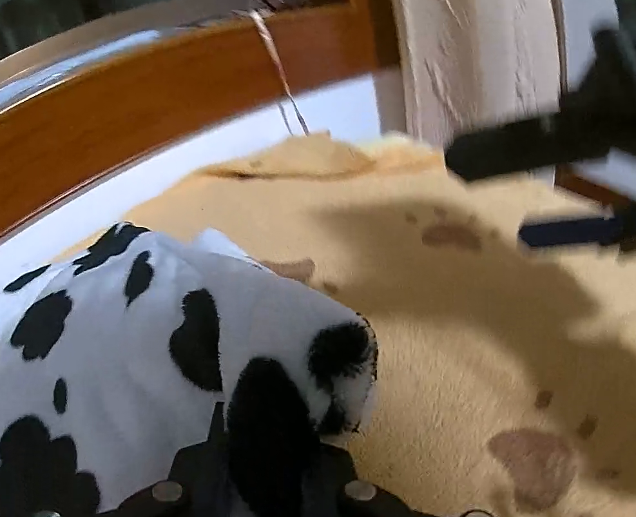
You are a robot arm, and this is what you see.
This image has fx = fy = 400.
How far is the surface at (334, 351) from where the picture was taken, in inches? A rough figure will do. 4 in.
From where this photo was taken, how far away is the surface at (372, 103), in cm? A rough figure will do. 61 cm.
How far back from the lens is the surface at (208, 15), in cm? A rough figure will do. 44 cm.
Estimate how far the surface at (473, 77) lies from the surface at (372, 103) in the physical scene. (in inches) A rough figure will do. 7 in.
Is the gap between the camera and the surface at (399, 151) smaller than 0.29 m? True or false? False.
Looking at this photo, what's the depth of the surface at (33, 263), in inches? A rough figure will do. 13 in.
